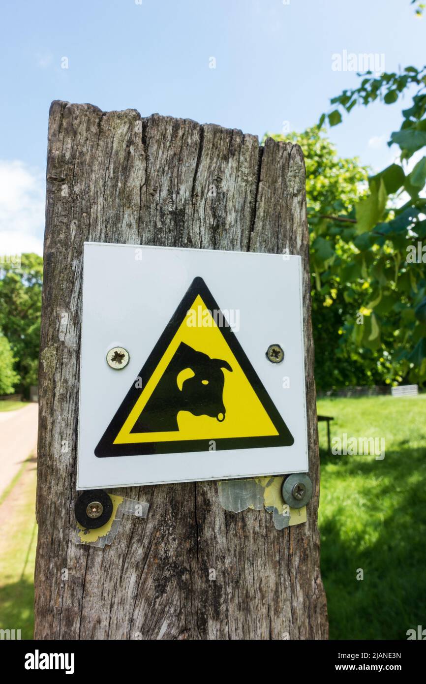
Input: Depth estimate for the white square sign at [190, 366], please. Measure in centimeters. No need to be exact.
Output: 30 cm
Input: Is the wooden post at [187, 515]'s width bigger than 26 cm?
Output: no
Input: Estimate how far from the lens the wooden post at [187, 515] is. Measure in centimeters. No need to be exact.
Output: 29 cm
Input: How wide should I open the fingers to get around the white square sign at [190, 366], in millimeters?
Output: 101 mm
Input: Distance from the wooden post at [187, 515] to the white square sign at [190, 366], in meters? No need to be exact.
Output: 0.07 m
